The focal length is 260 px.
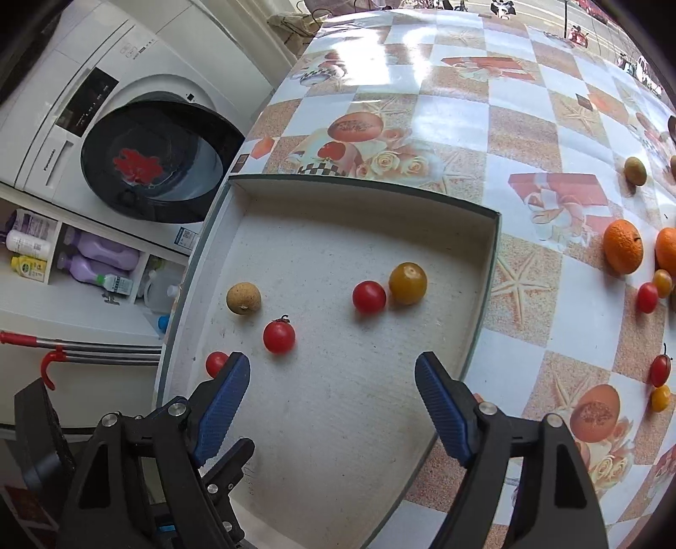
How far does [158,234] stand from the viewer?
73.4cm

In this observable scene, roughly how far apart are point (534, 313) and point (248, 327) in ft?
0.669

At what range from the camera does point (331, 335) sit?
6.62 inches

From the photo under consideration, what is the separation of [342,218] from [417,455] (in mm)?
168

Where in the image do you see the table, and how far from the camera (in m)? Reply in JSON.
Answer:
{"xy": [528, 321], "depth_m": 0.124}

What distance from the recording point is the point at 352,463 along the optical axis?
0.143 m

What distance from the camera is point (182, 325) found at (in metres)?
0.199

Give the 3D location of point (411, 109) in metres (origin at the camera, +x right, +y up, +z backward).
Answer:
(0.071, 0.159, -0.182)

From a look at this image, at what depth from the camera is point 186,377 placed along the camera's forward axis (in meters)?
0.213

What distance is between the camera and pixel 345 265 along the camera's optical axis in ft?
0.573

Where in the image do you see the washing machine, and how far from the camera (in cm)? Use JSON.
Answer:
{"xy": [140, 139], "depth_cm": 36.1}

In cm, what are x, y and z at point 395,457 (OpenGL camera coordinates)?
(4.0, -10.6, -13.5)

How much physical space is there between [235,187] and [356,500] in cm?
26.7

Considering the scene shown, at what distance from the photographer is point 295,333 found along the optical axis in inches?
6.92

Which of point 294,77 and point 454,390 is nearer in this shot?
point 454,390

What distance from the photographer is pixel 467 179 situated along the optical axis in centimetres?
15.4

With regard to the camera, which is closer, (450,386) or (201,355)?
(450,386)

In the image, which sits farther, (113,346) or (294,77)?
(113,346)

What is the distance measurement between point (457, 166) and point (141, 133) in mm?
563
